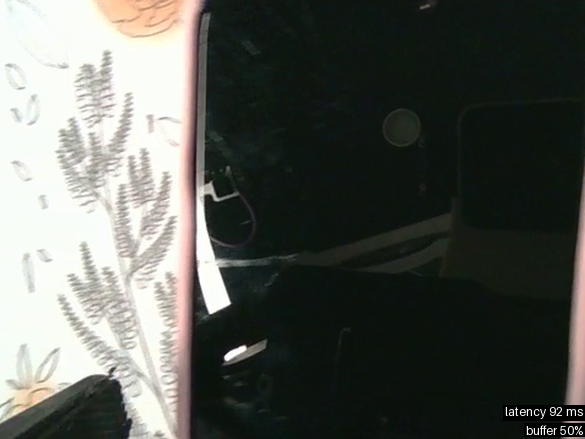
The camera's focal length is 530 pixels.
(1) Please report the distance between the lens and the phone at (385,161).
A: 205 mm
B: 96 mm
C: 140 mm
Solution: B: 96 mm
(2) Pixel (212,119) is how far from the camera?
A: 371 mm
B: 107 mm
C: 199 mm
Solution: B: 107 mm
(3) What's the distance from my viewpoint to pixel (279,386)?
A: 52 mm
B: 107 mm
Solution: B: 107 mm
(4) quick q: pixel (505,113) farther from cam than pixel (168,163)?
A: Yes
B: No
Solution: B: No
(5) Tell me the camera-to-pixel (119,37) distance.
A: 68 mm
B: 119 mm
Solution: B: 119 mm
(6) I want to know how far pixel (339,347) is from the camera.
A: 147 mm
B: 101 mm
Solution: B: 101 mm
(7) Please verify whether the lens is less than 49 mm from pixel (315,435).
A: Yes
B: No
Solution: B: No
